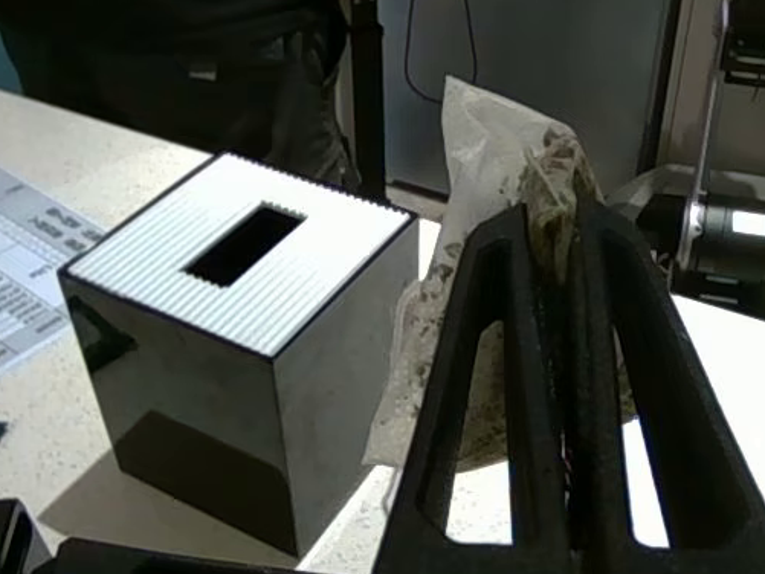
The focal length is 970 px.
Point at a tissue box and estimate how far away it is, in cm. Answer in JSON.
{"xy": [232, 295], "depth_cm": 47.4}
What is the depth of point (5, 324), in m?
0.685
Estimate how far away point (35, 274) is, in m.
0.726
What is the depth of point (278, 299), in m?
0.470
